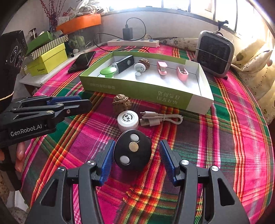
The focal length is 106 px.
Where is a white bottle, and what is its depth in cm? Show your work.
Position in the image: (128, 120)
Edges: (117, 122), (138, 118)
Apparent size = √((138 - 117)² + (122 - 118)²) = 21 px
True size ≈ 2.7 cm
Distance from the camera = focal length · true size / apparent size = 106 · 2.7 / 21 = 13.6 cm
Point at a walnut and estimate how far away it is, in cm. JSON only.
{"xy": [121, 102], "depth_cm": 13.5}
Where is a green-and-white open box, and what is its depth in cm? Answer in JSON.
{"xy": [137, 91], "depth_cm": 16.2}
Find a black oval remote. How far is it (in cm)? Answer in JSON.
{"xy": [132, 152], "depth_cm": 10.1}
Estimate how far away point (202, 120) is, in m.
0.146
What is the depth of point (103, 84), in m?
0.172
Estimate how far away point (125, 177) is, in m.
0.102
